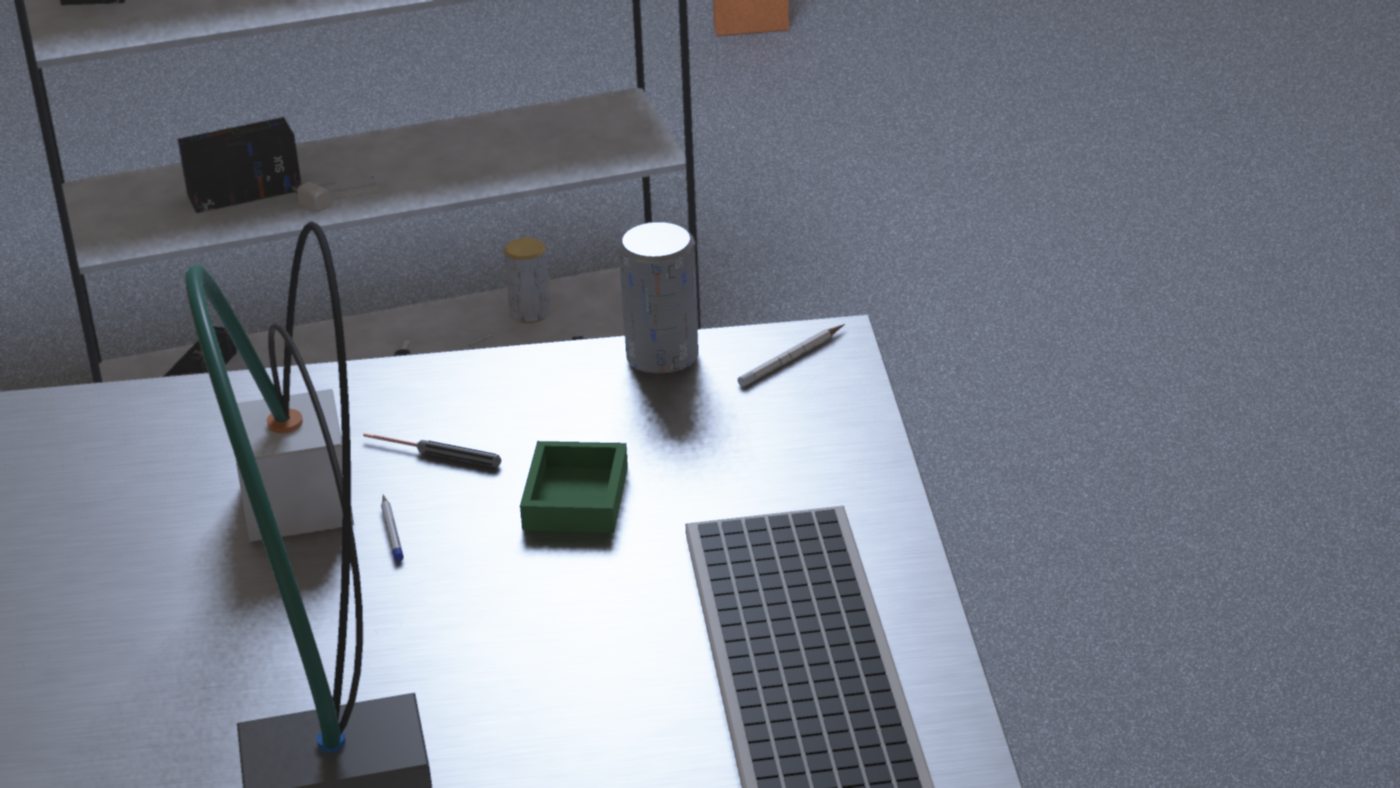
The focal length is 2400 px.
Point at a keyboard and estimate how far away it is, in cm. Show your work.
Location: (802, 654)
Endpoints: (717, 675), (886, 638)
Span in pixels = √((886 − 717)² + (675 − 638)²) = 173 px
Actual span ≈ 13.1 cm
Depth = focal length × actual span / span in pixels = 2400 × 13.1 / 173 = 181.7 cm
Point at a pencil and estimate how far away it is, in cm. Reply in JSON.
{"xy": [787, 356], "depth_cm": 213.5}
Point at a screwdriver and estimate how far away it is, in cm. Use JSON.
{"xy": [447, 451], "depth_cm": 202.6}
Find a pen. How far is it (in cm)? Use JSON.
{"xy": [392, 530], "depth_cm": 193.6}
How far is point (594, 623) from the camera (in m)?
1.84
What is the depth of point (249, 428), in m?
1.94
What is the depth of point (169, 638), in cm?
184.4
